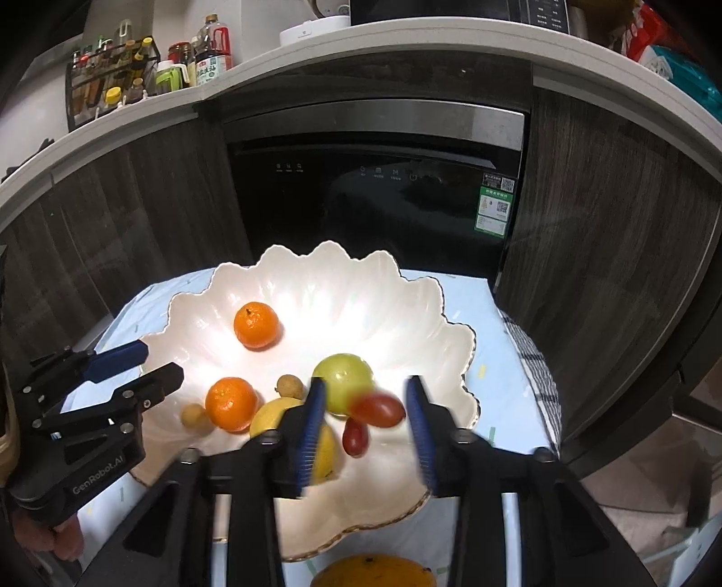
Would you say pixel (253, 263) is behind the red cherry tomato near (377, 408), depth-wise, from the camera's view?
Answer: Yes
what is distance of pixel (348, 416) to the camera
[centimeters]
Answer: 21.2 cm
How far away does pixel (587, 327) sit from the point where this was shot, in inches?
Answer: 13.3 in
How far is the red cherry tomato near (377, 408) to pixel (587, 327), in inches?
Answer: 16.3 in
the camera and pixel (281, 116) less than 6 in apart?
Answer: No
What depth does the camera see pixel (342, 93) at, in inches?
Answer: 12.6 in
